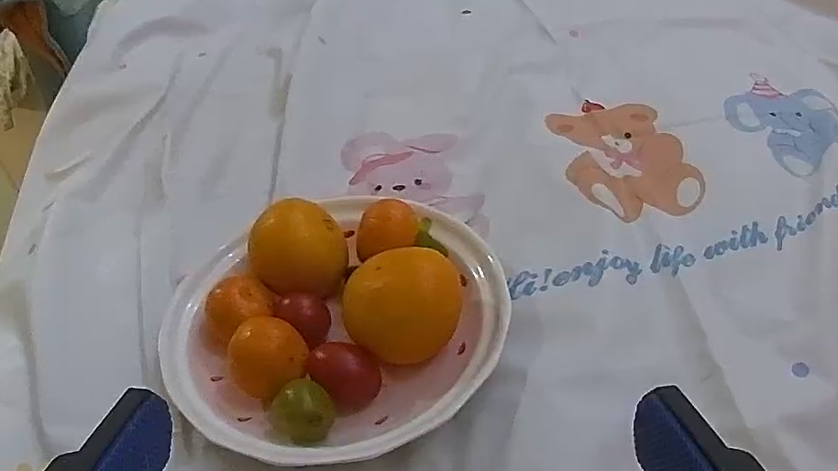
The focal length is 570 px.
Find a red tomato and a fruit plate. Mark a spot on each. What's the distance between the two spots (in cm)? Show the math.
Red tomato: pixel (345, 368), depth ≈ 27.4 cm
Fruit plate: pixel (422, 398), depth ≈ 27.4 cm
Gap across the image ≈ 4.1 cm
Depth gap = 27.4 - 27.4 = 0.0 cm
Distance = sqrt(gap across the image^2 + depth gap^2) = sqrt(4.1^2 + 0.0^2) = 4.1 cm
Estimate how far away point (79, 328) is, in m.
0.318
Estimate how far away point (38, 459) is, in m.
0.250
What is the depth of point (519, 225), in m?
0.350
